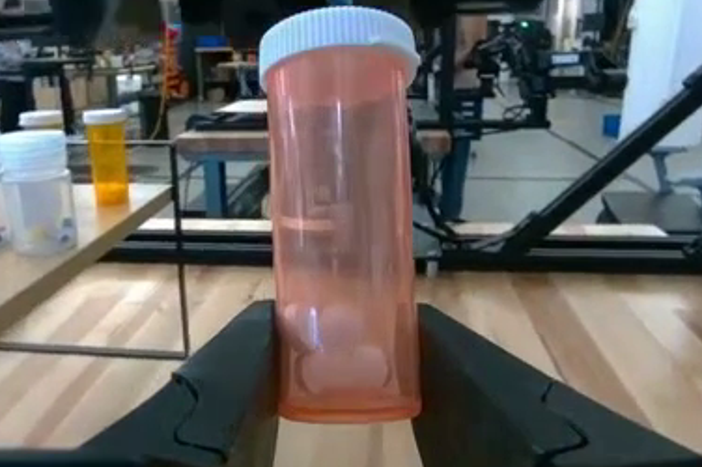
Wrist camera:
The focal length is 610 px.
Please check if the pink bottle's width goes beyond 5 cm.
nope
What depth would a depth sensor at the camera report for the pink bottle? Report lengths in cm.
about 9.8 cm
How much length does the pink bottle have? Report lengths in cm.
about 6.5 cm
